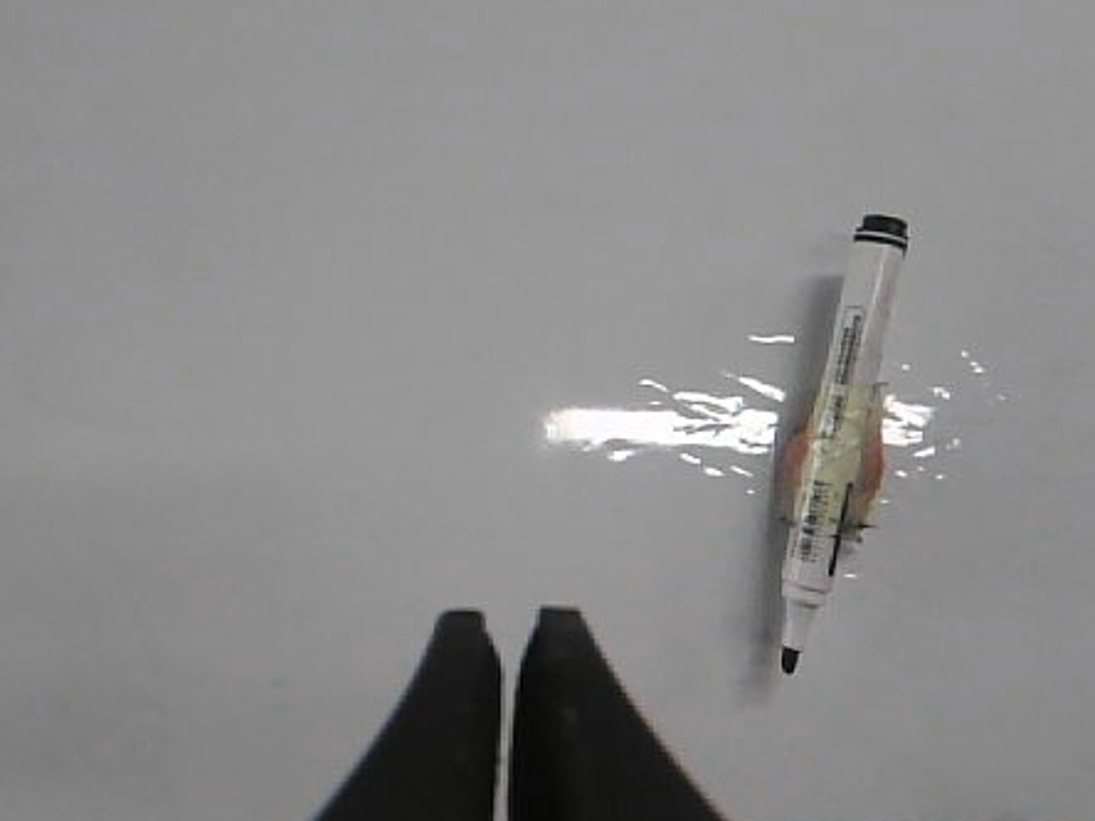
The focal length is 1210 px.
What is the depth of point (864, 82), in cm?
39.4
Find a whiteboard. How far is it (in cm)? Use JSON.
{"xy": [208, 178], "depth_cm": 38.4}
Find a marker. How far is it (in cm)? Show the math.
Position in the image: (829, 501)
Edge pixels: (795, 666), (888, 217)
Span in the image = √((888 - 795)² + (666 - 217)²) = 459 px
Actual span ≈ 13.5 cm
Depth = focal length · actual span / span in the image = 1210 · 13.5 / 459 = 35.6 cm
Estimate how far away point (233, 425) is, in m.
0.38
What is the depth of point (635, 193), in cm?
38.8
